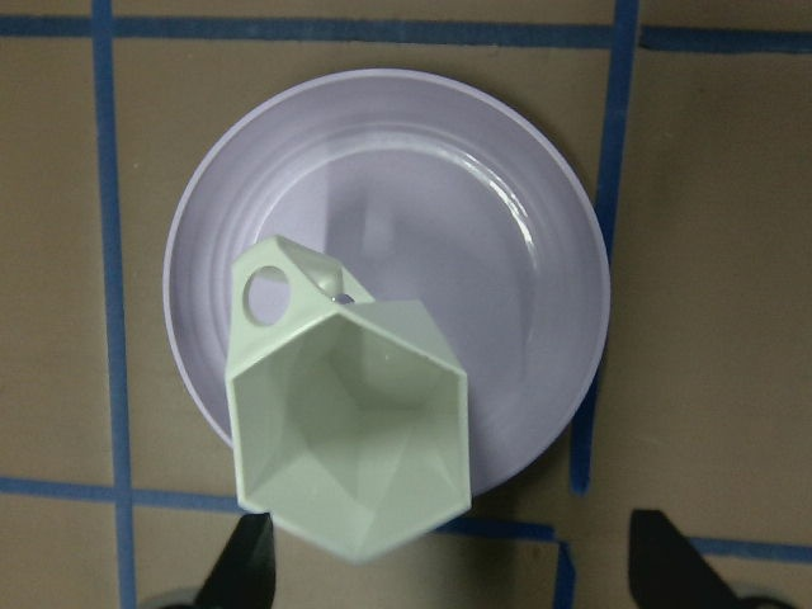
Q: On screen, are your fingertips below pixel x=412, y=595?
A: no
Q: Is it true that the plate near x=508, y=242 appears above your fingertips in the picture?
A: yes
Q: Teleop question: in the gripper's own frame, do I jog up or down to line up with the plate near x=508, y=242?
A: up
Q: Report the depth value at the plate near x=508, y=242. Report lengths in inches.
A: 10.7
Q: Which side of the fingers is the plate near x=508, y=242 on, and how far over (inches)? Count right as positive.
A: 1.3
